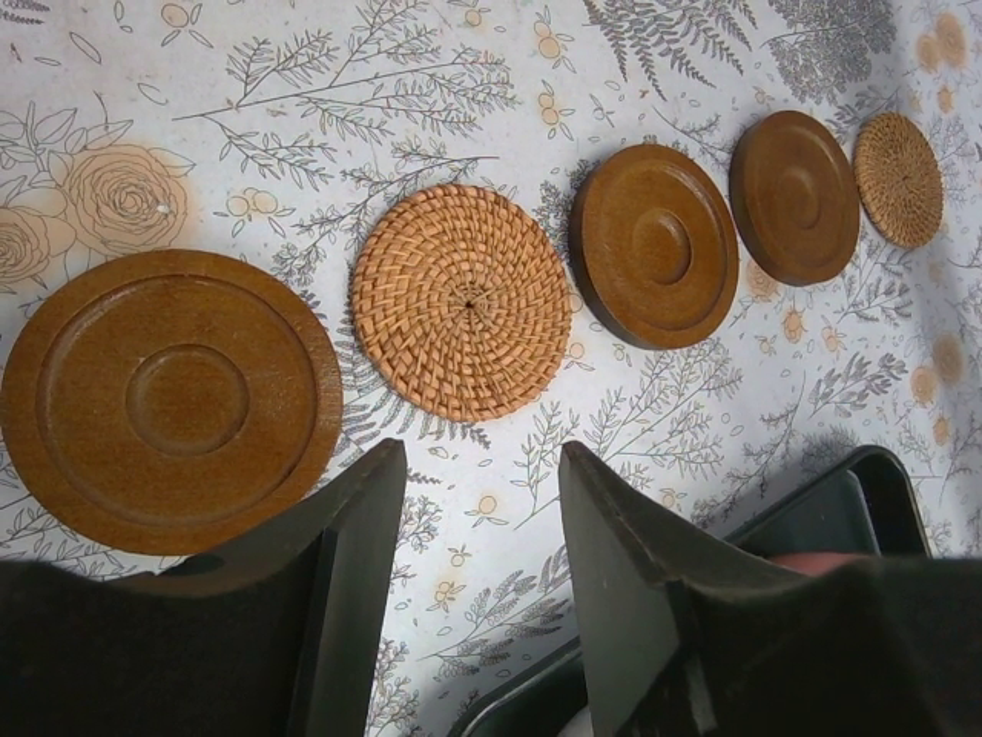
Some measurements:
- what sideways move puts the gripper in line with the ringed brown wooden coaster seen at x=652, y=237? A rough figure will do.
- 9 cm right.
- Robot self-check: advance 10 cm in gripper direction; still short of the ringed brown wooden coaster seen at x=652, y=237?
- Yes.
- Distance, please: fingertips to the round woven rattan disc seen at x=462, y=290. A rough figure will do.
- About 13 cm.
